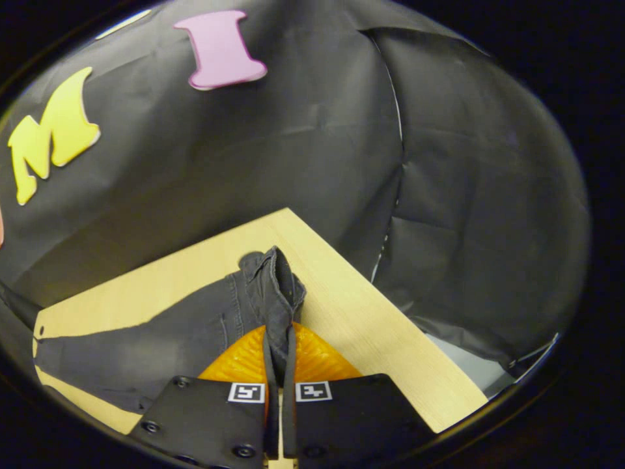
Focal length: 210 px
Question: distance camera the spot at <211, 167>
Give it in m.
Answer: It's about 0.378 m away.

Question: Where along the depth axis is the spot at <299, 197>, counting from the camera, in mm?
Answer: 526 mm from the camera.

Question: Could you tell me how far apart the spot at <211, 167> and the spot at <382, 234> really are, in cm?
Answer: My estimate is 63.6 cm.

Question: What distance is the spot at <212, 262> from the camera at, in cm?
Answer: Roughly 37.2 cm from the viewpoint.

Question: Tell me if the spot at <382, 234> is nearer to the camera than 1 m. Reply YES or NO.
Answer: YES

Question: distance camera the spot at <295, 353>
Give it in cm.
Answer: About 9.5 cm.

